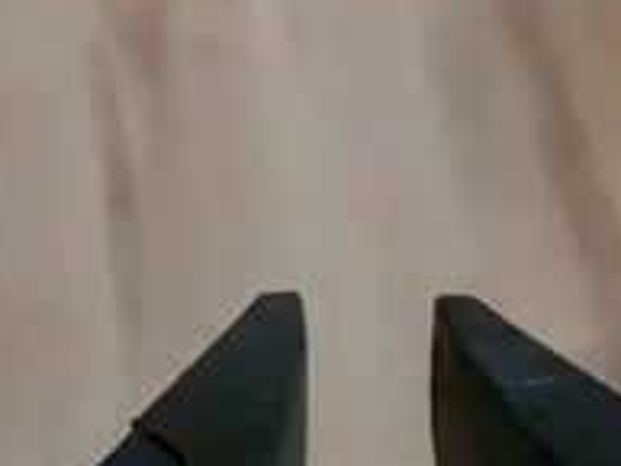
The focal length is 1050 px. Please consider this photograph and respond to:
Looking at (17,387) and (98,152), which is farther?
(98,152)

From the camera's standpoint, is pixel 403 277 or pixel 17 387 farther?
pixel 403 277

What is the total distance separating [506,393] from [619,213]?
21.5 cm

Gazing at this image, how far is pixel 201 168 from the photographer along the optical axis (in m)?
0.268

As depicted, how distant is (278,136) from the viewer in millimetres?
275

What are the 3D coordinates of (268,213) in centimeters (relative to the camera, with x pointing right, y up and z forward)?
(-1.1, 0.5, 26.7)

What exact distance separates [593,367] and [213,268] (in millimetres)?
100

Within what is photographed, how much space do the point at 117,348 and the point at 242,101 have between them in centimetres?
7.4

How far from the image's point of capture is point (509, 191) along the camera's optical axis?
0.928 feet

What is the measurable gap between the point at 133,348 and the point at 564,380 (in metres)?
0.175

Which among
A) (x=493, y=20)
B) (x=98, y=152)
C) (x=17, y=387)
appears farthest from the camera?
(x=493, y=20)

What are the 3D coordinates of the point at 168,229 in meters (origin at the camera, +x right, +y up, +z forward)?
(-0.035, 0.001, 0.260)

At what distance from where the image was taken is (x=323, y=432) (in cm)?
25.0

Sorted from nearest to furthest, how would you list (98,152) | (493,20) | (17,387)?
(17,387) → (98,152) → (493,20)

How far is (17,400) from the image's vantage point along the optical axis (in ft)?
0.785

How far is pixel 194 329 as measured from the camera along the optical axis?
253mm

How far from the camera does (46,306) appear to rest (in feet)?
0.813

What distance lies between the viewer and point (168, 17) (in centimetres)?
28.1

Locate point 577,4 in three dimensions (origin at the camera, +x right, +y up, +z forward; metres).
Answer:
(0.079, 0.068, 0.309)

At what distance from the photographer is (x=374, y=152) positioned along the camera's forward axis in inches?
10.97

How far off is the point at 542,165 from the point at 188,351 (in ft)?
0.361

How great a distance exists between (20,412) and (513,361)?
0.566 feet
